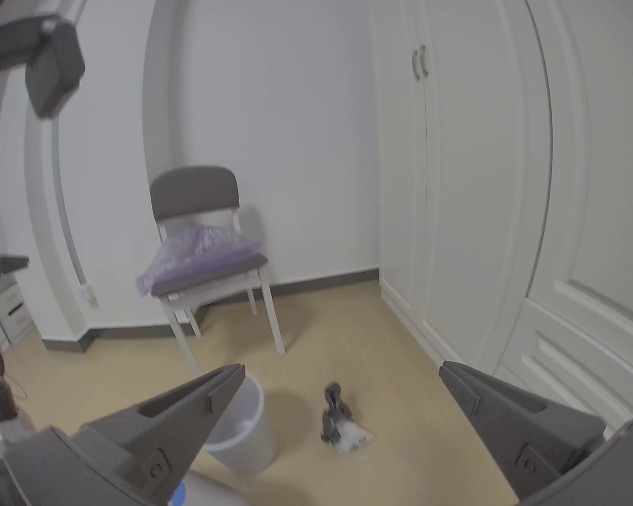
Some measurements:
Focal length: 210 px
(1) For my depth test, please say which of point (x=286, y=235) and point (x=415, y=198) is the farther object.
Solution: point (x=286, y=235)
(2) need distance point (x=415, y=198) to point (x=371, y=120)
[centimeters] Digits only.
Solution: 67.9
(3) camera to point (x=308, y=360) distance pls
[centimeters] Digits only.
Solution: 79.9
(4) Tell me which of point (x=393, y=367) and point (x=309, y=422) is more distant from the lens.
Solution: point (x=393, y=367)
